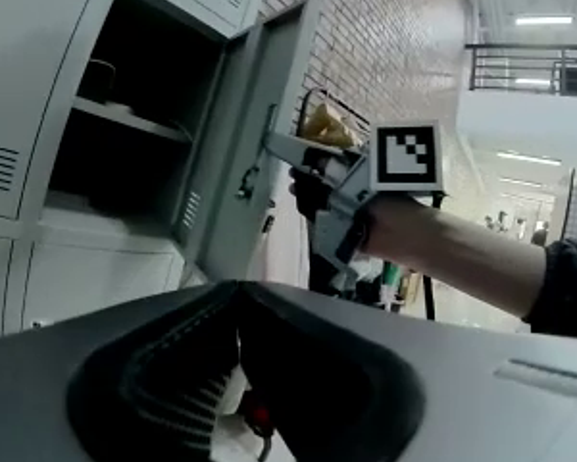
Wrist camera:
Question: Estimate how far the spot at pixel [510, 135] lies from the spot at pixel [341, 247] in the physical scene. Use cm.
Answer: Estimated: 526.7 cm.

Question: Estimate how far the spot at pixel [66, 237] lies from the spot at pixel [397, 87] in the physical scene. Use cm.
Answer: Estimated: 243.1 cm.

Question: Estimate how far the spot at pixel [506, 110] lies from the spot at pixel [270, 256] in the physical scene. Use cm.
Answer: Estimated: 498.4 cm.

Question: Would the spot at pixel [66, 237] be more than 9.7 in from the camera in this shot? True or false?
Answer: true

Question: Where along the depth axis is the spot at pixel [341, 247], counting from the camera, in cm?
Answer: Maybe 28.2 cm.

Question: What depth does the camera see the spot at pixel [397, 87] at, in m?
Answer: Approximately 2.128 m.

